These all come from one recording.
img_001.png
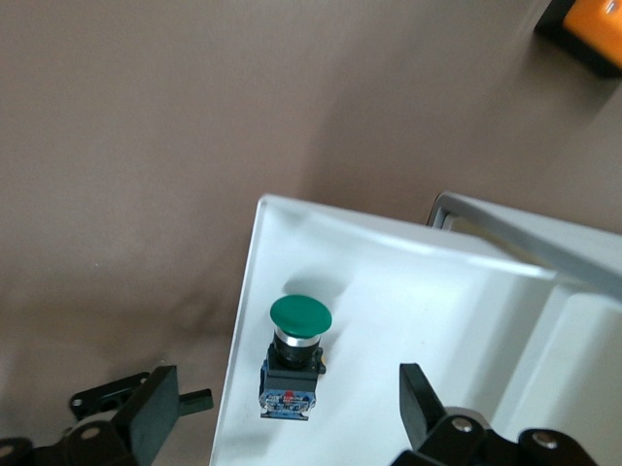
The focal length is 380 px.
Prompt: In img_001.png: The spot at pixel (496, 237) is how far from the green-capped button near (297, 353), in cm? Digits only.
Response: 14.1

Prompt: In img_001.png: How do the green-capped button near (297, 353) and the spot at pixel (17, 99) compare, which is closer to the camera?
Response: green-capped button near (297, 353)

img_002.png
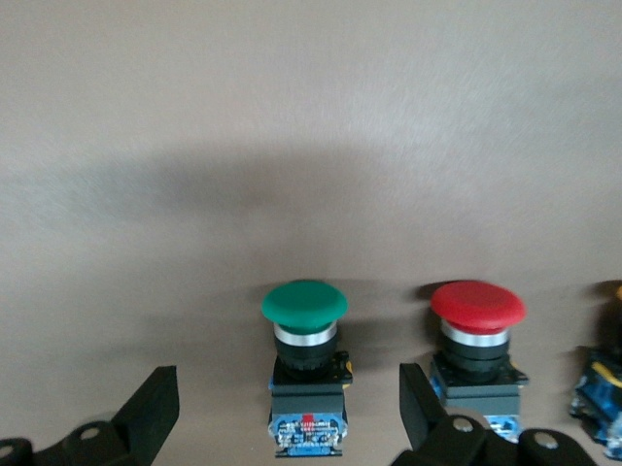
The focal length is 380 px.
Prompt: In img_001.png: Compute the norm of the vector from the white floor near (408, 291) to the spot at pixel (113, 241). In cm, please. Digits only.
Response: 24.4

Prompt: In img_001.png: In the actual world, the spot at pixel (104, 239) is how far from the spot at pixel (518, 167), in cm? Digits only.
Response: 35.7

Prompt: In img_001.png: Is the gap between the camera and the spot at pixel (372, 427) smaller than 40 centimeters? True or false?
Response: true

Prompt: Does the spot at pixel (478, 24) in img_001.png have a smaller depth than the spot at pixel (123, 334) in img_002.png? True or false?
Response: false

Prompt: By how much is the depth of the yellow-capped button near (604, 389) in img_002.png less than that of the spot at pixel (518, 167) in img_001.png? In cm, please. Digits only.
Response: 14.6

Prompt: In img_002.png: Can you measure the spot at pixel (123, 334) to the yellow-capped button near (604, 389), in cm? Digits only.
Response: 23.8

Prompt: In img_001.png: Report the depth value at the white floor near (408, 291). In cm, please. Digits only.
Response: 26.1

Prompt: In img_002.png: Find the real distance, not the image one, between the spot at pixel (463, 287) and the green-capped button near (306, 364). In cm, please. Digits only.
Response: 8.1

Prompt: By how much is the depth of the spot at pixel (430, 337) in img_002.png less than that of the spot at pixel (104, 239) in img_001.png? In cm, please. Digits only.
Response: 12.4

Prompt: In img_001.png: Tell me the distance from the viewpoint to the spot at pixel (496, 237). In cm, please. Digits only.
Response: 23.2

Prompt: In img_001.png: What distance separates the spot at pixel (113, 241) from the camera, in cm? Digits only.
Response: 31.6

